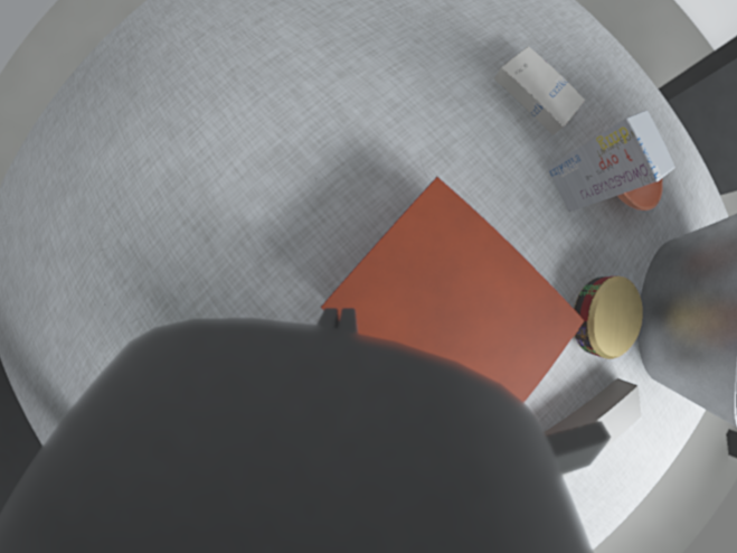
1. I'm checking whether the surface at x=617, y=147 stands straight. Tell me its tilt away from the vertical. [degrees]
0
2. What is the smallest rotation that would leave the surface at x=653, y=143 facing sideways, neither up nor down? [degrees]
90
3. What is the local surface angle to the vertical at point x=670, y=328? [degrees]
9
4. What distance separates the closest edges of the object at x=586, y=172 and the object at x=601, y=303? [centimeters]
7.5
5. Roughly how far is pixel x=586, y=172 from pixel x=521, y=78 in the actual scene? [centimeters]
12.2
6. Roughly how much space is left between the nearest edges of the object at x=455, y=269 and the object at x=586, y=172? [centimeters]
9.4
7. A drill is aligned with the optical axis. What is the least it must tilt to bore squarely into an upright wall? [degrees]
90
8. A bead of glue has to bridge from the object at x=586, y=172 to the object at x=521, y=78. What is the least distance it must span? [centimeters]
2.9
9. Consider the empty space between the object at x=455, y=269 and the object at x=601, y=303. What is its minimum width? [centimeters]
2.1
